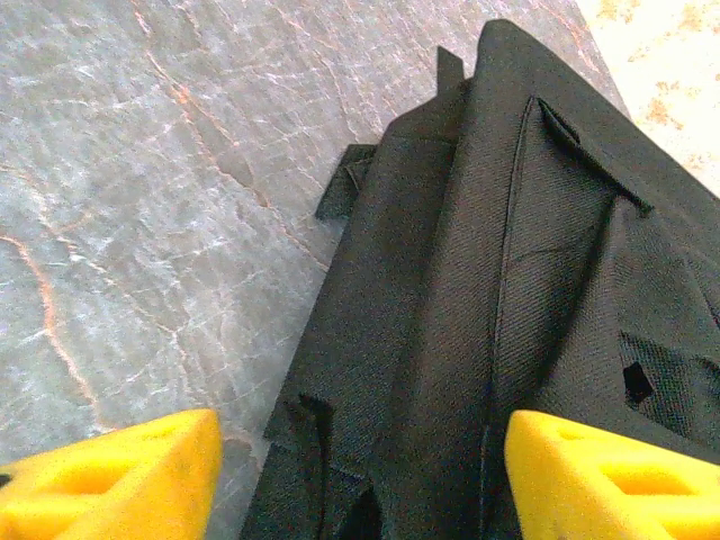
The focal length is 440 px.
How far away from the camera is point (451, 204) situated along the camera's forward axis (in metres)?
0.154

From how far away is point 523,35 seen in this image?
0.206 metres

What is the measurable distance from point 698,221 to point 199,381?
263mm

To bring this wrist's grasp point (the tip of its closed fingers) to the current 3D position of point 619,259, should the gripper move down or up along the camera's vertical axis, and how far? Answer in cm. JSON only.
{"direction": "up", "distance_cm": 3.8}

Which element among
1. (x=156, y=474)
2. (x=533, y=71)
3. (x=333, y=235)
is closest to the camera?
(x=156, y=474)

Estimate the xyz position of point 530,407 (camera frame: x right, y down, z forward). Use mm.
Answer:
(45, 39, 119)

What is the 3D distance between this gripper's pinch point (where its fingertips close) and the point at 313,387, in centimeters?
9.5

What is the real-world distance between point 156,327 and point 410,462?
12.3 cm

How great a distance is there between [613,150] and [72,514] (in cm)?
24.0

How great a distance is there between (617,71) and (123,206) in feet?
1.874

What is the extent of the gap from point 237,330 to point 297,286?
38 millimetres

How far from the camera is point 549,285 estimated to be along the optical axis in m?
0.152

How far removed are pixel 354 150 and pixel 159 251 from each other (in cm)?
12.8

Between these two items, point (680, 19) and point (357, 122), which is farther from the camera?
point (680, 19)

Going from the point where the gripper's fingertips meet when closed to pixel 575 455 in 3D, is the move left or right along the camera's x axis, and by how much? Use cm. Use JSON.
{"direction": "right", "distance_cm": 3.4}

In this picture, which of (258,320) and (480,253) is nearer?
(480,253)

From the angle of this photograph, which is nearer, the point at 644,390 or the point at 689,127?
the point at 644,390

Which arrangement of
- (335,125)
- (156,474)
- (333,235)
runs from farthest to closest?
(335,125) > (333,235) > (156,474)

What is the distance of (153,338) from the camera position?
0.595 ft

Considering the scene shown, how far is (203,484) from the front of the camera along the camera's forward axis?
8.6cm

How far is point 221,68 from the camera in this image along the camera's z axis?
0.783ft

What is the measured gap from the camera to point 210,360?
19.0 centimetres

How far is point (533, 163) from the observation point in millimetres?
174

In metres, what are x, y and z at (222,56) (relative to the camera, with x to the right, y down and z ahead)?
(-0.079, -0.116, 0.242)

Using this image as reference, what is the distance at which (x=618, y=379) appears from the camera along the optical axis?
0.414 ft

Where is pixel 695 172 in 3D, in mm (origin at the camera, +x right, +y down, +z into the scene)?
(371, -105, 487)

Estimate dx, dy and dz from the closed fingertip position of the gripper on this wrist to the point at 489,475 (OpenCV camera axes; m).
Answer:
(0.034, 0.022, 0.026)
